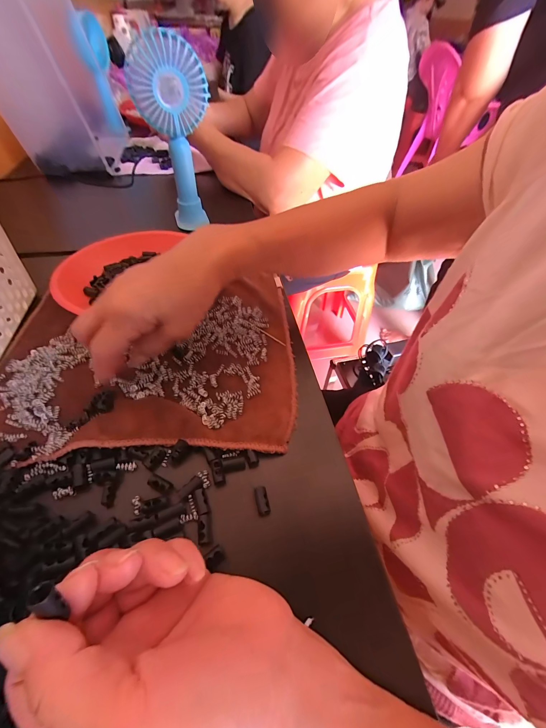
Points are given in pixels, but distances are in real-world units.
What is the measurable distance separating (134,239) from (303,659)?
48.0 centimetres

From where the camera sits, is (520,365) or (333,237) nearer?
(520,365)

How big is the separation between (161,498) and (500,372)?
0.25 meters

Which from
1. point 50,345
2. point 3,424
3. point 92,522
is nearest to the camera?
point 92,522

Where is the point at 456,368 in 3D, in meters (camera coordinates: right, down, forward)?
(0.126, 0.003, 0.198)

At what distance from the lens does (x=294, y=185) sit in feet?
1.82

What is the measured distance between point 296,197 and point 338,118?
0.503 ft

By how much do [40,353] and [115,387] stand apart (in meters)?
0.10

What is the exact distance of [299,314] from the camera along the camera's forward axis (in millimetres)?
1078

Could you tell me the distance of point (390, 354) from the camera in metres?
0.85

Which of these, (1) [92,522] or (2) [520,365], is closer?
(2) [520,365]

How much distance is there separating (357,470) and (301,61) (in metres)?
0.93

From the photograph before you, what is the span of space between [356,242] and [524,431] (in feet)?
0.75

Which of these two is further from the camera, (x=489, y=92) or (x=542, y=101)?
(x=489, y=92)

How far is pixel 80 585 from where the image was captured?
0.12 m

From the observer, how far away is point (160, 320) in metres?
0.23

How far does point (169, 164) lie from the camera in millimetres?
671

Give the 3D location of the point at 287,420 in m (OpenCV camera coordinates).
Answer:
(0.013, 0.051, 0.261)

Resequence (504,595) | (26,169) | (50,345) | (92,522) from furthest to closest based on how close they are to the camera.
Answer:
(26,169), (50,345), (92,522), (504,595)

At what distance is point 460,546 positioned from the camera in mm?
180

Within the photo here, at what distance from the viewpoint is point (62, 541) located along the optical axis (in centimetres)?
19.7

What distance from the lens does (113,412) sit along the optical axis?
0.829 feet

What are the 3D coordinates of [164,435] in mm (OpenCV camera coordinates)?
(-93, 61, 246)
